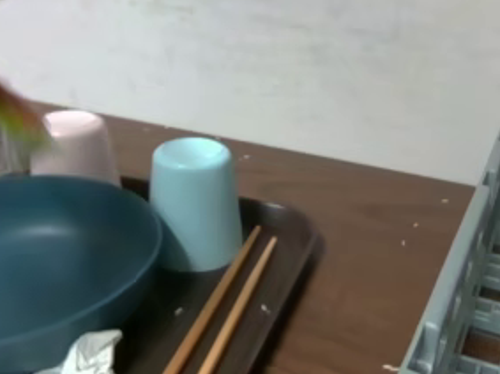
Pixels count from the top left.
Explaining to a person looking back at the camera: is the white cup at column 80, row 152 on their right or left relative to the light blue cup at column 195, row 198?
right
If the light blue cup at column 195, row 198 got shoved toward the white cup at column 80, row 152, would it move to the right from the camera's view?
no
